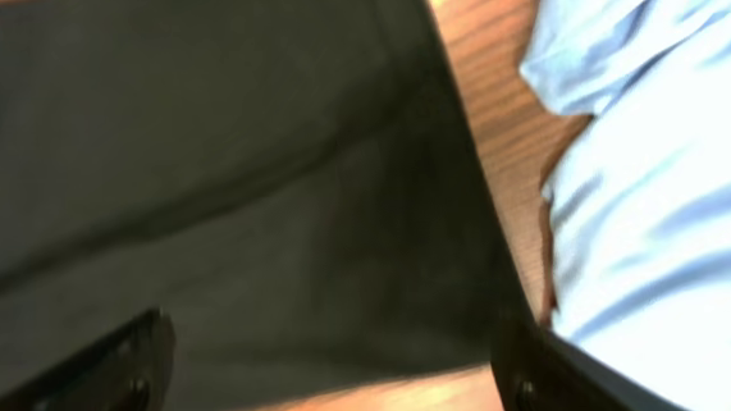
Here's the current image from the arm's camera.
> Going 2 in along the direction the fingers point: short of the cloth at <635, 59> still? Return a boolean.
true
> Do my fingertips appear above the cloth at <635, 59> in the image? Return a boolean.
false
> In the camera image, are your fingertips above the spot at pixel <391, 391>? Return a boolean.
true
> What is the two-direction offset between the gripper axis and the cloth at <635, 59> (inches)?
4.6 to the right, 1.9 up
